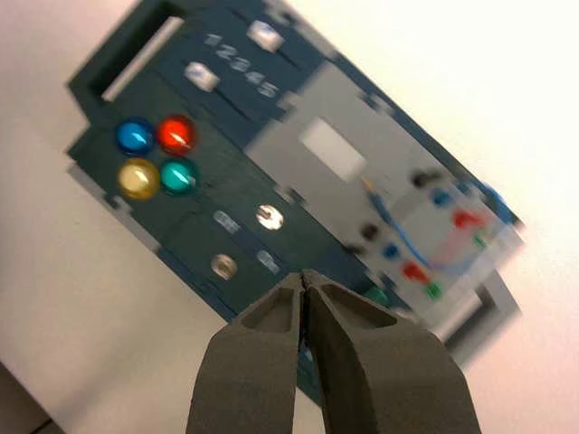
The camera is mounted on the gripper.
What is the true 3D distance from the point at 314,200 to the point at 92,42? Use meters.
0.29
Estimate the true distance between the point at 567,372 and the point at 430,313. Use meters.
0.21
Say whether the point at 400,89 is located less than 0.2 m from the camera that shot this. Return a boolean.
False
What's the range from the camera to the point at 173,73? Use meters.
0.30
Is the point at 430,313 in front of the point at 567,372, as seen from the camera? Return a boolean.
True
For the point at 314,200 and the point at 3,241, which is farther from the camera?
point at 3,241
Give the 3D distance separating the point at 173,73 and the point at 400,89. Use meters.
0.22
Please report the distance between the lens and the point at 92,42. Use meters.
0.39
